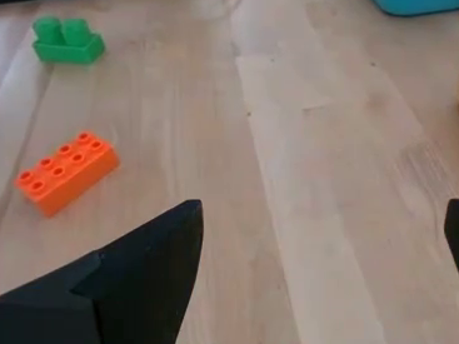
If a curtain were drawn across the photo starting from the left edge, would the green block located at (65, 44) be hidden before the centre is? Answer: yes
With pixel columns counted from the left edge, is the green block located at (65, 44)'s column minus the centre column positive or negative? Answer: negative
